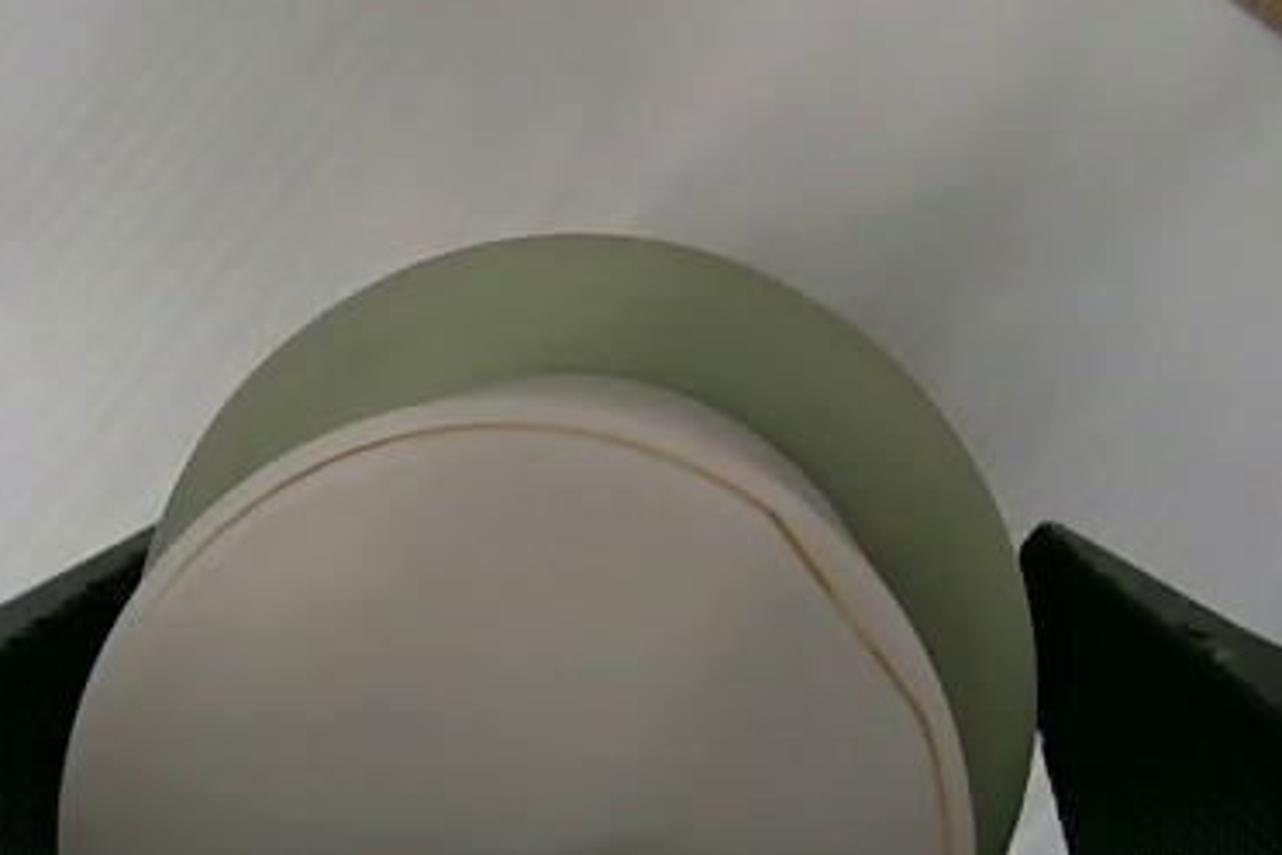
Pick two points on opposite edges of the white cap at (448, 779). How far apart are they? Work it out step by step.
Real size ≈ 5.1 cm
Opposite edges: (67, 779), (966, 779)
Size in pixels = 966 − 67 = 899 px
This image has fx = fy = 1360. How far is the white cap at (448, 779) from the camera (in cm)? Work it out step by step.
Depth = focal length × real size ÷ size in pixels = 1360 × 5.1 ÷ 899 = 7.7 cm
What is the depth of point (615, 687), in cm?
7.4
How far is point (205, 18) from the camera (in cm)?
22.4
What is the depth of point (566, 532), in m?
0.074
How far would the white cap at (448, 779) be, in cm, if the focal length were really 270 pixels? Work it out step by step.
Depth = focal length × real size ÷ size in pixels = 270 × 5.1 ÷ 899 = 1.5 cm
